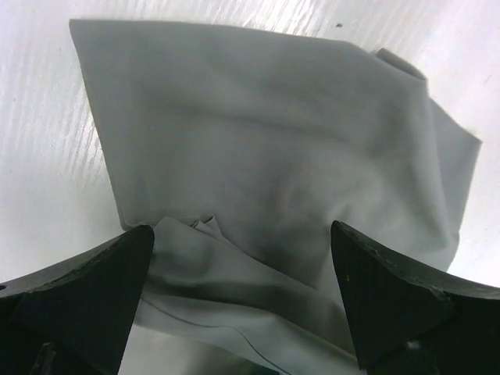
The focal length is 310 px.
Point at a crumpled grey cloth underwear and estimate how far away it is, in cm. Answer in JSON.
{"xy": [266, 141], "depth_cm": 14.8}
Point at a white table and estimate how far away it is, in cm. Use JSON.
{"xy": [40, 118], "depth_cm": 13.4}
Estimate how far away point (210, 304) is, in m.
0.144
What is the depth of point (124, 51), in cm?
12.6
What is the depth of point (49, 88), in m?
0.130
